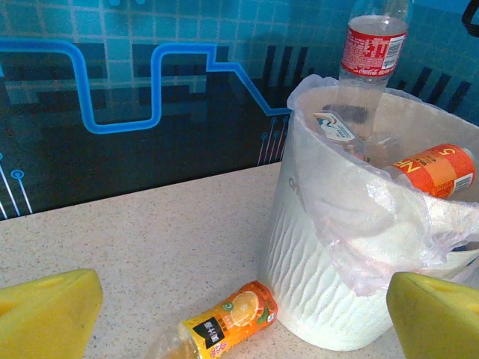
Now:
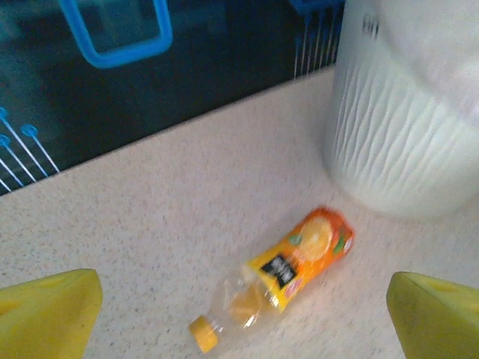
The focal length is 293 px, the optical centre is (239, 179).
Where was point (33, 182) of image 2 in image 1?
[4, 219]
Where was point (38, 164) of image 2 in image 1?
[15, 203]
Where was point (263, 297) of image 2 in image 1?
[192, 354]
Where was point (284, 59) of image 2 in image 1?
[251, 148]
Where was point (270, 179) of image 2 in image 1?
[220, 249]
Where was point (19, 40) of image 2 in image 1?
[35, 105]
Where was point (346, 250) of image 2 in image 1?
[269, 321]
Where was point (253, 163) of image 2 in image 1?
[208, 233]
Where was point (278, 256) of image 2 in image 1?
[210, 319]
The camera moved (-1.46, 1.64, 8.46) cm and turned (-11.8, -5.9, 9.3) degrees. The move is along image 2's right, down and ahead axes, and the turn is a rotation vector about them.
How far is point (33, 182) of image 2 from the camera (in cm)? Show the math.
Same point in image 1: (4, 219)
Lens distortion: small
Corrected for the turn = (4, 219) rotated by (11.8, 5.9, -9.3) degrees = (57, 190)
Disparity in x = 57 − 33 = 24 px
Pixels from centre = 57 − 239 = -182 px
Depth = (focal length × move right − pixels from centre × move ahead) / disparity = (293 × (-1.46) − (-182) × 8.46) / 24 = (-427.78 − (-1539.72)) / 24 = 1111.94 / 24 = 46.3 cm
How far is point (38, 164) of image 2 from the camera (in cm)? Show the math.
Same point in image 1: (15, 203)
Lens distortion: small
Corrected for the turn = (15, 203) rotated by (11.8, 5.9, -9.3) degrees = (62, 174)
Disparity in x = 62 − 38 = 24 px
Pixels from centre = 62 − 239 = -177 px
Depth = (focal length × move right − pixels from centre × move ahead) / disparity = (293 × (-1.46) − (-177) × 8.46) / 24 = (-427.78 − (-1497.42)) / 24 = 1069.64 / 24 = 44.6 cm
